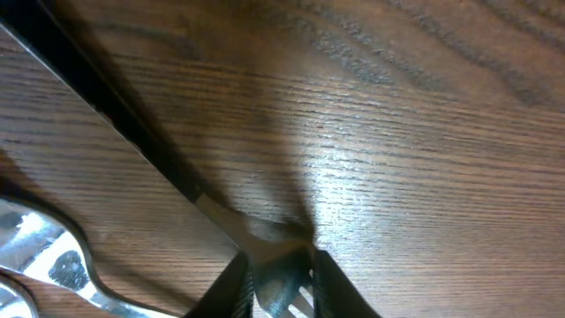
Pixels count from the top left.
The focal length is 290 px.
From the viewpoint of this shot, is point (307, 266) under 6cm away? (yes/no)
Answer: no
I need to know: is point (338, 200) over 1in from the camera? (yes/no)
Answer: yes
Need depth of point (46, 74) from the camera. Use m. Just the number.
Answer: 0.062
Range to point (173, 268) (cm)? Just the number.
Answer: 9.7
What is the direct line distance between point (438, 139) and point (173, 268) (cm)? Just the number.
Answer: 9.5
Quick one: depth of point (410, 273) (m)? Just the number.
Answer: 0.118
